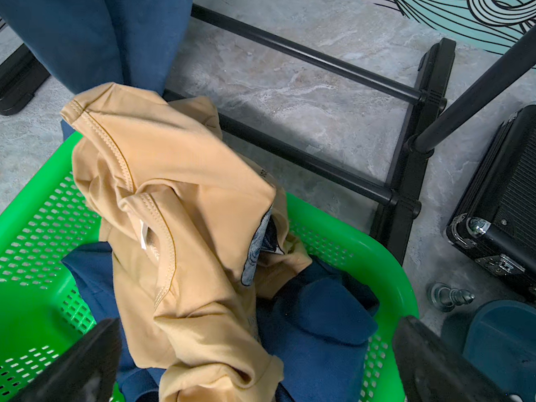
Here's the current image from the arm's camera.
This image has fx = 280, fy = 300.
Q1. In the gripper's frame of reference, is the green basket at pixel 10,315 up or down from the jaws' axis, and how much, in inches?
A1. down: 6.2 in

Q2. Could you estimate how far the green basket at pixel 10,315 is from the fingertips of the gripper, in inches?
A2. around 12.5 in

